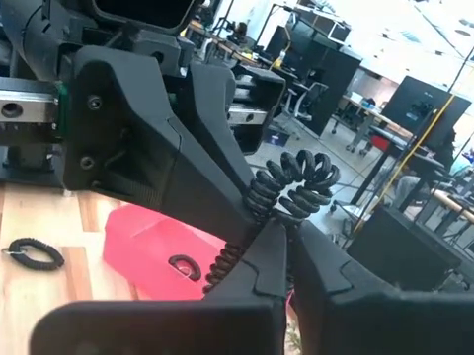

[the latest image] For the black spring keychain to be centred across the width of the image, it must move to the right.
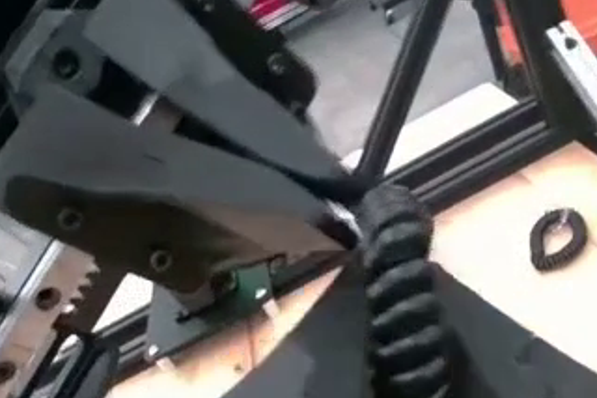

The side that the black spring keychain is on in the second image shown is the right.
